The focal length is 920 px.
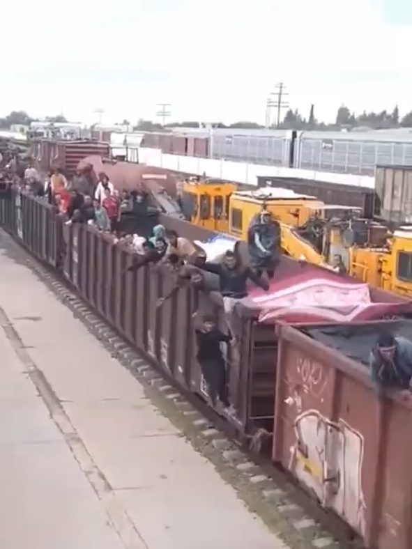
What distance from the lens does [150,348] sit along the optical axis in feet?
44.3

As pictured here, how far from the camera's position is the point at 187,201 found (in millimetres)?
26516

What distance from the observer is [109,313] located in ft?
53.4

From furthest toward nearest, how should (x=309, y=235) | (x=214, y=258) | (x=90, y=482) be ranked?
(x=309, y=235) > (x=214, y=258) > (x=90, y=482)

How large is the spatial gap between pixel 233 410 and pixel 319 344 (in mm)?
2311

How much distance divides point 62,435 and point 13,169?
2211 cm

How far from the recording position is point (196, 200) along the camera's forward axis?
26.8m

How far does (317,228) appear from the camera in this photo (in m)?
21.0

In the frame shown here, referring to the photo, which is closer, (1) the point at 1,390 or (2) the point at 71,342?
(1) the point at 1,390

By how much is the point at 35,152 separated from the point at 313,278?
31.4 m

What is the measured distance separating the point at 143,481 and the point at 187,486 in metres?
0.48

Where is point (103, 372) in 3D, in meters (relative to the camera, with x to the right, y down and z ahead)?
(-1.59, 1.52, 14.32)

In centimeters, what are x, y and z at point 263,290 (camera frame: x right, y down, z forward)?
(68, 19, 1097)

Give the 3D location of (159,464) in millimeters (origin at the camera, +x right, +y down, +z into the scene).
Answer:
(-510, 2105, 10219)

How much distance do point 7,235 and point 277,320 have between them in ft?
81.7

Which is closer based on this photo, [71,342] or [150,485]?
[150,485]

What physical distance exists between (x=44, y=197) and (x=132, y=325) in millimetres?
10463

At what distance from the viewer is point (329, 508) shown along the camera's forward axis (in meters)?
7.68

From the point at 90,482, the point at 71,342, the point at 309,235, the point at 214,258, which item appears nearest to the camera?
the point at 90,482

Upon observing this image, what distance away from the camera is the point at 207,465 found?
1020 centimetres

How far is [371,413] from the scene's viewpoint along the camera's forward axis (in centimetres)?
680

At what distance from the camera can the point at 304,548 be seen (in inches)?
318

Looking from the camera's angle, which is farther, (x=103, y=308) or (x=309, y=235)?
(x=309, y=235)
